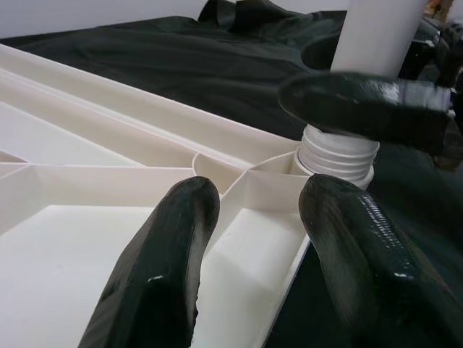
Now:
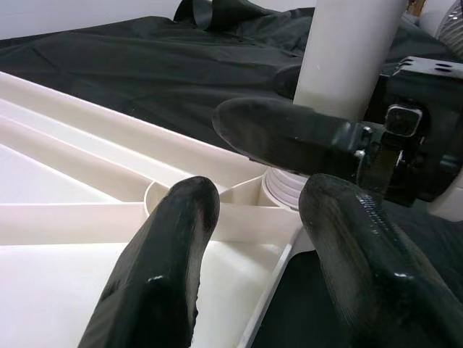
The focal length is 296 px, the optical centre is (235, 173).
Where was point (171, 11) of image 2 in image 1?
[196, 12]
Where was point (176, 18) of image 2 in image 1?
[200, 19]
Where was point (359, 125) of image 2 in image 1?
moved
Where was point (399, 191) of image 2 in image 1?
moved
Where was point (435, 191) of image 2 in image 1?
moved
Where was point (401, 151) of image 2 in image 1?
moved
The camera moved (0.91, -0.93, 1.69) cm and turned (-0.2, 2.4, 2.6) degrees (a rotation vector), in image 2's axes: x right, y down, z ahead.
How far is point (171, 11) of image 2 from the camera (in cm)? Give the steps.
Match in image 1: (196, 12)
Lens distortion: small
Corrected for the turn = (196, 12) rotated by (0.2, -2.4, -2.6) degrees = (176, 12)
Shift in x = 176 - 171 = 5 px, too small to triangulate
Estimated depth: about 78.4 cm
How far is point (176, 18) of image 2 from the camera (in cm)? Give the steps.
Match in image 1: (200, 19)
Lens distortion: small
Corrected for the turn = (200, 19) rotated by (0.2, -2.4, -2.6) degrees = (180, 19)
Shift in x = 180 - 176 = 4 px, too small to triangulate
Estimated depth: about 77.5 cm
